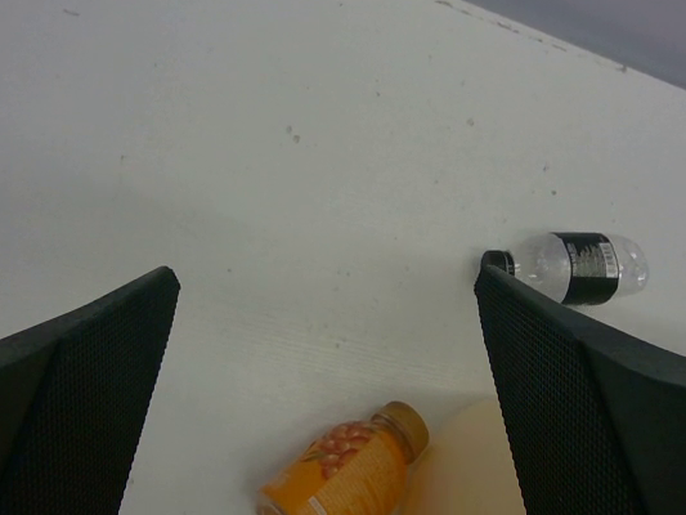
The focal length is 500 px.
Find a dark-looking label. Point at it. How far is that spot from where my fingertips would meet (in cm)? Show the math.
Where the fingertips would meet: pixel (320, 304), depth ≈ 14.8 cm
Dark-looking label: pixel (595, 269), depth ≈ 40.6 cm
Forward = object depth - fingertip depth = 40.6 - 14.8 = 25.8 cm
Right of the fingertips ≈ 20.9 cm
Down from the fingertips ≈ 1.5 cm
Total distance = √(forward² + right² + down²) = √(25.8² + 20.9² + 1.5²) = 33.2 cm
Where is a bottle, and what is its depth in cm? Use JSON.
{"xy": [346, 482], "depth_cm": 29.4}
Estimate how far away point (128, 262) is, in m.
0.368
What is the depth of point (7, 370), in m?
0.079
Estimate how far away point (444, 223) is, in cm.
45.1
